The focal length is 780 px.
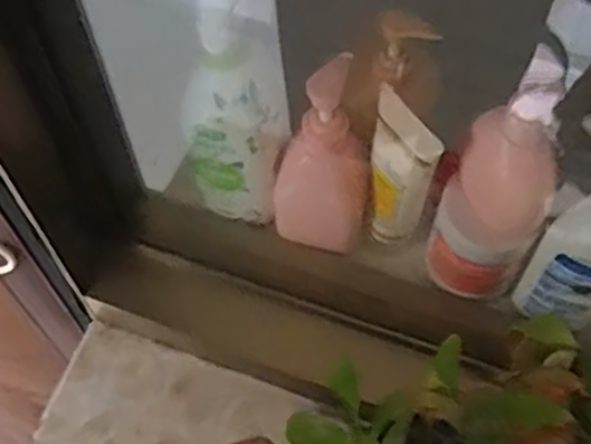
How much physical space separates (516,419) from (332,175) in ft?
0.704

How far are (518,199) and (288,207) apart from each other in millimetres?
167

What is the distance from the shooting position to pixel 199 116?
49.4 cm

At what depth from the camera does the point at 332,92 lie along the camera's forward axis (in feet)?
1.544

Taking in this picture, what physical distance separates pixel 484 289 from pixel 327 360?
0.126 meters

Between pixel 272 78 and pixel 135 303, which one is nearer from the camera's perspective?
pixel 272 78

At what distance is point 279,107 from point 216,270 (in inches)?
5.74

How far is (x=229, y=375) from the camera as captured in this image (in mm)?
577

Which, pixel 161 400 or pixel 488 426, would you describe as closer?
pixel 488 426

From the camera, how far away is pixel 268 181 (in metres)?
0.548

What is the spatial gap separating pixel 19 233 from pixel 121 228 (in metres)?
0.112

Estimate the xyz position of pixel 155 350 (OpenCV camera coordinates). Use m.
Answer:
(-0.105, 0.096, 0.584)

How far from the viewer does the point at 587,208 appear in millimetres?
450

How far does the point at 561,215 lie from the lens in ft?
1.555

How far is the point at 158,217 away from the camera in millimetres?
582

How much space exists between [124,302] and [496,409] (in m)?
0.308

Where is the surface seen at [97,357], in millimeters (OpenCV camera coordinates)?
(-147, 100, 581)

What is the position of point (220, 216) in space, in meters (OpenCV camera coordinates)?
(-0.056, -0.004, 0.585)

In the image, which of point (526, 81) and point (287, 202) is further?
point (287, 202)

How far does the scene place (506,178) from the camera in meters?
0.459

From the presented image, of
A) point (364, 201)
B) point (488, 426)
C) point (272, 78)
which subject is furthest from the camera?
point (364, 201)

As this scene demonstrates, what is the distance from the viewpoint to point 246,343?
586 millimetres

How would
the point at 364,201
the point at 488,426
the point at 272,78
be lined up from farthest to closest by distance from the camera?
1. the point at 364,201
2. the point at 272,78
3. the point at 488,426
